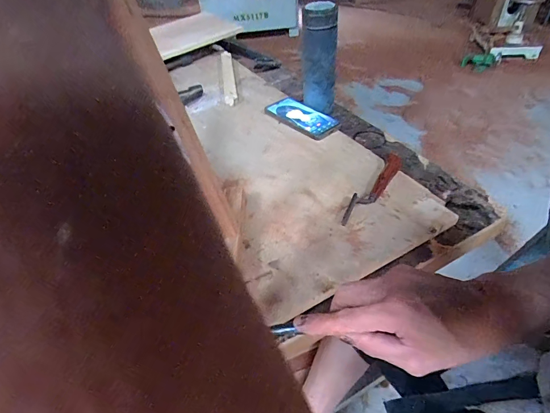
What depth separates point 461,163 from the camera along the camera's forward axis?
1698mm

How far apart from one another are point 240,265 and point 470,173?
161.4 centimetres

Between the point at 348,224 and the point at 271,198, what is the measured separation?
0.427ft

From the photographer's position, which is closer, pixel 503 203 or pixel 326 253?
pixel 326 253

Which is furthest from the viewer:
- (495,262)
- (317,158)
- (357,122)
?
(495,262)

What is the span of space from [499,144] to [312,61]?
1.340 m

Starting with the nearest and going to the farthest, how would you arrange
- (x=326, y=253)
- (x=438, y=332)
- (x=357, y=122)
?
(x=438, y=332), (x=326, y=253), (x=357, y=122)

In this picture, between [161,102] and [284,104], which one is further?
[284,104]

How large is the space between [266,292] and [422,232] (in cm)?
24.0

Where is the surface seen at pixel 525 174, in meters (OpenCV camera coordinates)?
(1.104, -0.143, 1.515)

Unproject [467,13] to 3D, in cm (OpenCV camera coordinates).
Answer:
(128.9, -129.0, 232.3)

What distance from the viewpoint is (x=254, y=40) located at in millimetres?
2653

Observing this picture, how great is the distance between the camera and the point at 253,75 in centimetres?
93.0

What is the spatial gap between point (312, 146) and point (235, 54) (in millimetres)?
504

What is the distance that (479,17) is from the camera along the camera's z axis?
7.421 ft

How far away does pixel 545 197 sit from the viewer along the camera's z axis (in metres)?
1.379

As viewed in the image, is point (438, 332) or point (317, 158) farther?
point (317, 158)

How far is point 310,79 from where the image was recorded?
713 millimetres

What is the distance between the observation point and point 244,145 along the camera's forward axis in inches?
27.04

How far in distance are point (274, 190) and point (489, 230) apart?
0.337 metres

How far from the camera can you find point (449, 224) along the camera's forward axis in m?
0.497

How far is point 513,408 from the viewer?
402mm

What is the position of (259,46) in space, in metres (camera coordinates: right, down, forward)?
(-0.119, -1.218, 2.669)
